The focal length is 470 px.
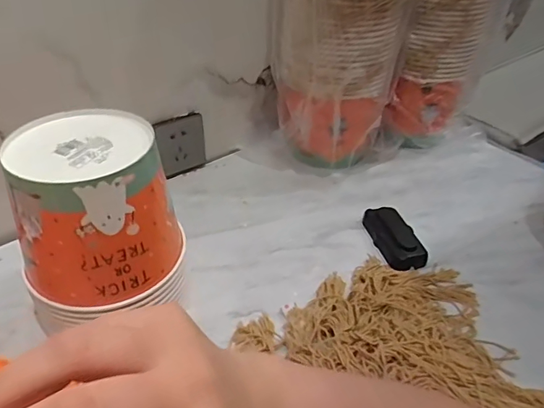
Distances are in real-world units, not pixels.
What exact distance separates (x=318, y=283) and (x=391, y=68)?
31.9 centimetres

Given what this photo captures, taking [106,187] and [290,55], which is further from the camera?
[290,55]

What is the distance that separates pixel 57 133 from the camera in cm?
44.4

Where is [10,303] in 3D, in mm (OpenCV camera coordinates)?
(-300, 115, 543)

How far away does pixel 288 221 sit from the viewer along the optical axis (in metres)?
0.674

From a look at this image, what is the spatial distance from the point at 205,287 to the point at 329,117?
0.958 feet

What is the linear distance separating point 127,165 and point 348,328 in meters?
0.278

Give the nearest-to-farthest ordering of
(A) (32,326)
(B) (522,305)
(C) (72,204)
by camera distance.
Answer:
(C) (72,204) < (A) (32,326) < (B) (522,305)

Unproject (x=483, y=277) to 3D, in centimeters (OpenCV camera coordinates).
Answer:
(26.6, 9.2, 59.6)

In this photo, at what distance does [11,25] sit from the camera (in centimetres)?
50.1

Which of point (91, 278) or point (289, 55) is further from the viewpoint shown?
point (289, 55)

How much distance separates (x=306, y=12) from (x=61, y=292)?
432 mm

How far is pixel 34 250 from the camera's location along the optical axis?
418 mm

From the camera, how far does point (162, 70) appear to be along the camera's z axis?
0.647 metres

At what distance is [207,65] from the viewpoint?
2.272 ft

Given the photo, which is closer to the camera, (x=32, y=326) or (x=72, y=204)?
(x=72, y=204)

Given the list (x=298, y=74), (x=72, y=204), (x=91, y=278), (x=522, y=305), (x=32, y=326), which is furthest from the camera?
(x=298, y=74)

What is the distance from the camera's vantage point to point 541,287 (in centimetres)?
54.9

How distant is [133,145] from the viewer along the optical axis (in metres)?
0.436

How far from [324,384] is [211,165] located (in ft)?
1.726

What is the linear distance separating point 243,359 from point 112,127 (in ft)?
0.972

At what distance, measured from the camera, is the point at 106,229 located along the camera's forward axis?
40.4 cm

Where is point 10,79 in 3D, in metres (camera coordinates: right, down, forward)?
(-0.290, -0.138, 0.524)
